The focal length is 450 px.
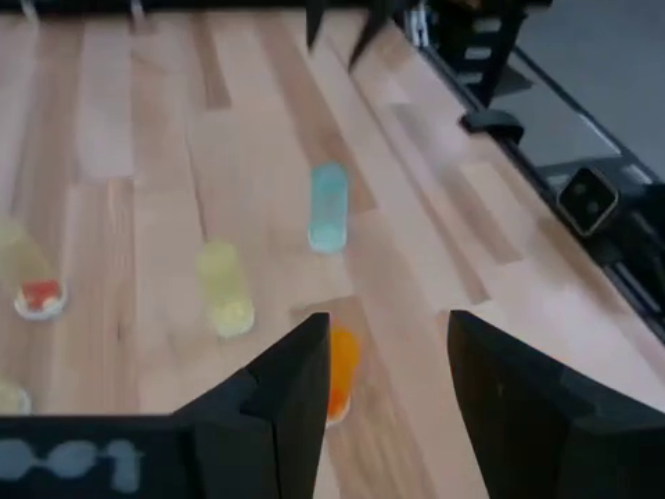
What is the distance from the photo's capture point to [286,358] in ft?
0.261

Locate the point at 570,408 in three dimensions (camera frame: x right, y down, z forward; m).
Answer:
(0.033, 0.022, 0.060)

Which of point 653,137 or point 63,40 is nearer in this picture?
point 63,40

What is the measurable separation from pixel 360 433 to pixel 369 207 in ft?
0.567

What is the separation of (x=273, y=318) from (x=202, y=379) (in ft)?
0.176

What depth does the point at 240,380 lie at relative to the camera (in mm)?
72

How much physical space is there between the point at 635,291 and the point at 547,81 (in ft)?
7.860

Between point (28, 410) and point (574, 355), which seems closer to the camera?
point (28, 410)

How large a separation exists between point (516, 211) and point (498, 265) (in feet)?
0.217

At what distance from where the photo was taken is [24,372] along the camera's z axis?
242 millimetres

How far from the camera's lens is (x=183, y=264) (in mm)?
297

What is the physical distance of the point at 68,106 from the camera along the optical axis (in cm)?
40.0

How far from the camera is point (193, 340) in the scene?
10.32 inches

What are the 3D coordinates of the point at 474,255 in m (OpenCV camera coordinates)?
(0.104, 0.005, 0.323)

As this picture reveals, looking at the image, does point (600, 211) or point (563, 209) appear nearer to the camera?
point (600, 211)

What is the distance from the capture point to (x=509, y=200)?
36.8cm

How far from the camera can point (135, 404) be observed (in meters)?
0.235

